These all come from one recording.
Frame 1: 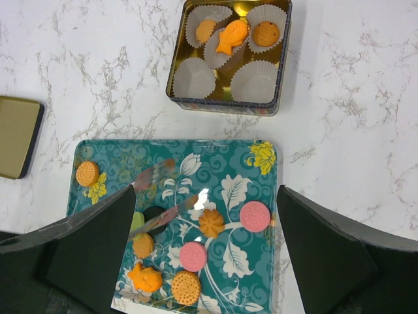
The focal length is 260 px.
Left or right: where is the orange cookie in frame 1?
left
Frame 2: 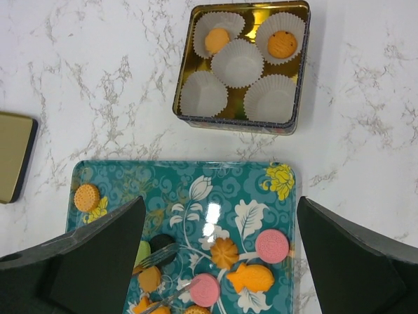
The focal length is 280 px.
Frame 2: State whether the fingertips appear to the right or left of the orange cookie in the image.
left
